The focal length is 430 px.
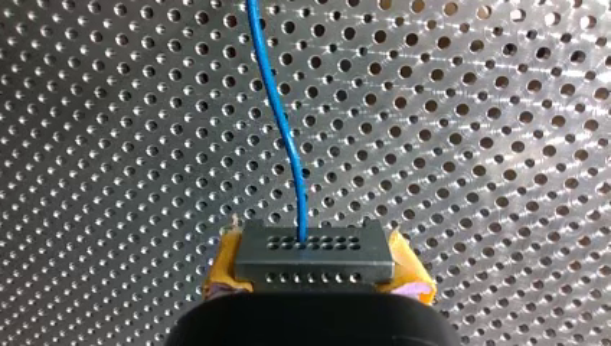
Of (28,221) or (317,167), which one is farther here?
(28,221)

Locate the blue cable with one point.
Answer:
(281,123)

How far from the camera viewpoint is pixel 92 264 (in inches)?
15.24

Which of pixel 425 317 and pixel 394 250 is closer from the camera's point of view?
pixel 425 317

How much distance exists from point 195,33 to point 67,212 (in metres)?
0.194

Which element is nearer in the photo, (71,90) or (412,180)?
(412,180)

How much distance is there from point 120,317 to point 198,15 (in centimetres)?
27.9

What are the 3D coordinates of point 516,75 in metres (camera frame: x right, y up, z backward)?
(0.131, 0.069, -0.274)

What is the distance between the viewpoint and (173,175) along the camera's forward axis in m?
0.341

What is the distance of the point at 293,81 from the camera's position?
29.9 centimetres

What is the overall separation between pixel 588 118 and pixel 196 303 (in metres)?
0.329

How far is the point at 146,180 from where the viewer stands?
34.7cm

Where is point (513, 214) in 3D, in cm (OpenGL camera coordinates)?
(14.6, -2.0, -30.8)

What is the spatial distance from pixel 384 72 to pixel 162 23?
156mm

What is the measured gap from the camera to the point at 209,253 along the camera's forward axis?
1.186 ft

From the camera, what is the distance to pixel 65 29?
1.035 ft

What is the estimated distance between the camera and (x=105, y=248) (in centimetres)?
37.8

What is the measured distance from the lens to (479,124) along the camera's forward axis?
290 millimetres
